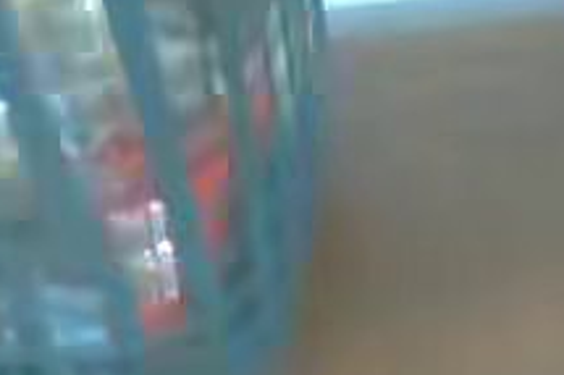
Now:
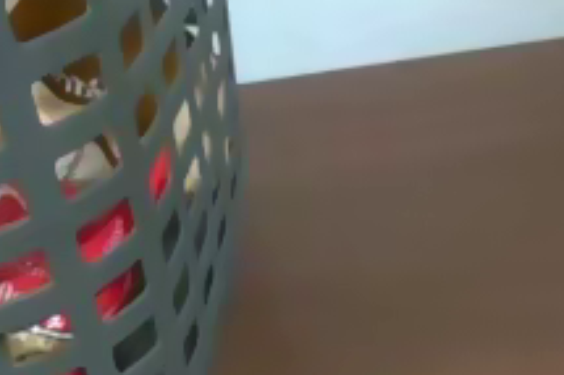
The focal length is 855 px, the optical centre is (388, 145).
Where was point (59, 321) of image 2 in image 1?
[167, 246]
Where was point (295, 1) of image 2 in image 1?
out of view
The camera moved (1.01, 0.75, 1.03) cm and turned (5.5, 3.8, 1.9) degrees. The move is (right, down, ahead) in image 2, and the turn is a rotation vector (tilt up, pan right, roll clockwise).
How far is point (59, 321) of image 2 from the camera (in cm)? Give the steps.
Match in image 1: (167, 246)
Lens distortion: small
Corrected for the turn = (167, 246) rotated by (-5.5, -3.8, -1.9) degrees = (106, 342)
Parallax in x = 106 - 59 = 47 px
Pixels from centre = 106 - 388 = -282 px
Depth = (focal length * move right - pixels from centre * move ahead) / parallax = (855 * 1.01 - (-282) * 1.03) / 47 = (863.55 - (-290.46)) / 47 = 1154.01 / 47 = 24.6 cm
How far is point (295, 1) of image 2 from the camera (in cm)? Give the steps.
Match in image 1: out of view, so can't triangulate
Estimated depth ≈ 60.2 cm
